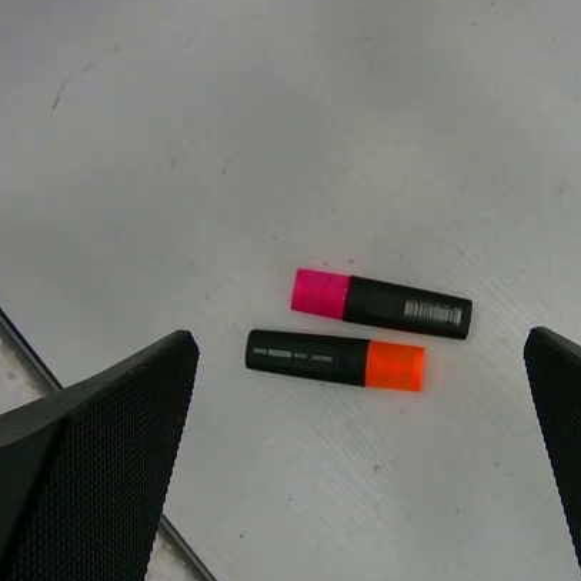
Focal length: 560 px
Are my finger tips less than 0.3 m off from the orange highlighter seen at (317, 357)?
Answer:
Yes.
